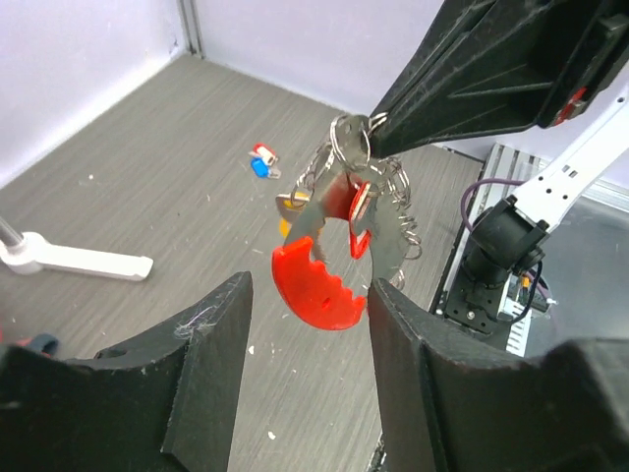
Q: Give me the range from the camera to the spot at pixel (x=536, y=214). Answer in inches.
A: 17.9 inches
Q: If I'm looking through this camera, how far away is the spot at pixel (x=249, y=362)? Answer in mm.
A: 495 millimeters
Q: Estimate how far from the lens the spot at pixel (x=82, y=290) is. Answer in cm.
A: 53.7 centimeters
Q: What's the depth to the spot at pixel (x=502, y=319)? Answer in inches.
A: 21.4 inches
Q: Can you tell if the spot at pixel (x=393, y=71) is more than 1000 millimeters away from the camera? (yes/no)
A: no
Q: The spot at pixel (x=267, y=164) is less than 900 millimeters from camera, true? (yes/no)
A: yes
